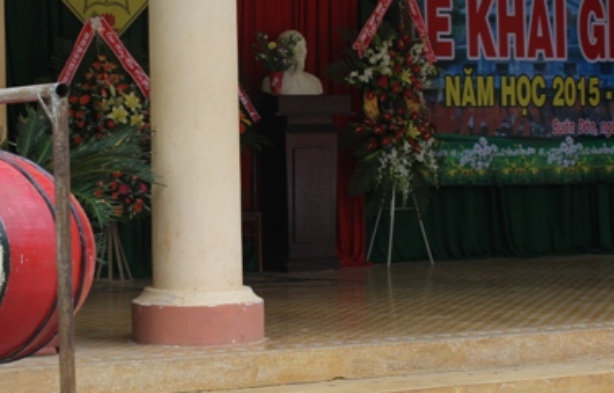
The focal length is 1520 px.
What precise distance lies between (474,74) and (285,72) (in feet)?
7.76

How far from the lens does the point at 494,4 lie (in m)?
14.4

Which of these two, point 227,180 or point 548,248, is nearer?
point 227,180

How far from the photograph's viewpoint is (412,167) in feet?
43.2

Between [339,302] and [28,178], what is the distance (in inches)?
233

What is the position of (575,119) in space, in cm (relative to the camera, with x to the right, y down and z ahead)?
(255, -72, 1482)

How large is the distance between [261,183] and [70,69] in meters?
2.12

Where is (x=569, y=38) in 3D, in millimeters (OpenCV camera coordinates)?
(2490, -1501, 14859)

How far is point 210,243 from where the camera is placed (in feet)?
26.6

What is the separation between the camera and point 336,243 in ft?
43.5

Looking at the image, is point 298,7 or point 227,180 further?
point 298,7

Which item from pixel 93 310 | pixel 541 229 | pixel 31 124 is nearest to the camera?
pixel 31 124

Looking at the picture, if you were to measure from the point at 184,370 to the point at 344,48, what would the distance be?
6396 millimetres

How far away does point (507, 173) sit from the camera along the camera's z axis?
47.2 feet

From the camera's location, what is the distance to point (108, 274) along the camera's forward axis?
12006mm

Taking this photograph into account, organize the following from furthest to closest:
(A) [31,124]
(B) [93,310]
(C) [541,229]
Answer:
1. (C) [541,229]
2. (B) [93,310]
3. (A) [31,124]

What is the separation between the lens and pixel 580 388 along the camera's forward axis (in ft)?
26.3

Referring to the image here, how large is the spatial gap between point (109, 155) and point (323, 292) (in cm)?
377

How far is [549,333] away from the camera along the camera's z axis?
8.53 meters

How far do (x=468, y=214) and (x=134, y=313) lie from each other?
261 inches

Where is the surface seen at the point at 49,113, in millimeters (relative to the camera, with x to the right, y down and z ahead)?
(-760, -247, 4471)

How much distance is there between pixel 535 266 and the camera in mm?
13412

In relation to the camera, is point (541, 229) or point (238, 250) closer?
point (238, 250)
